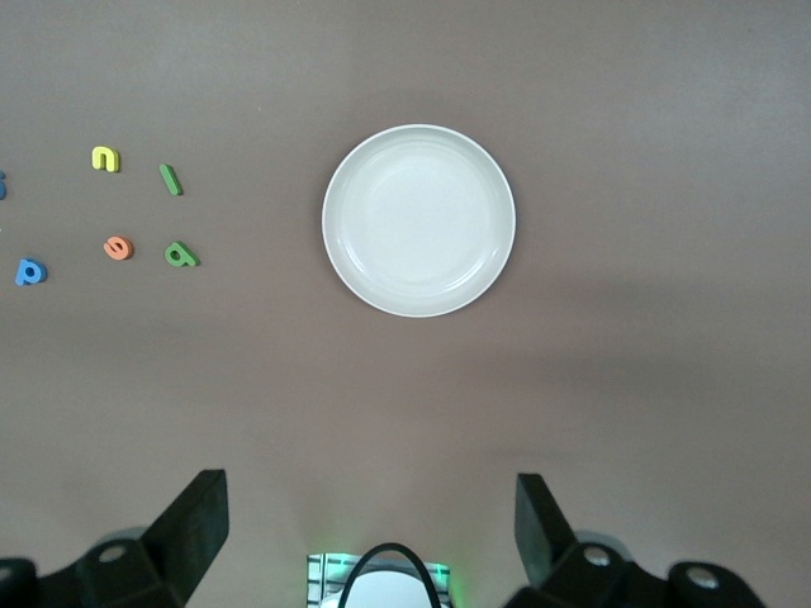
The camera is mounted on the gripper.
How far ahead, along the approach direction, is the beige plate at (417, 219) from the gripper fingers?
37cm.
how much do we translate the arm in the plane normal to the approach direction to target the beige plate
2cm to the right / 11cm up.
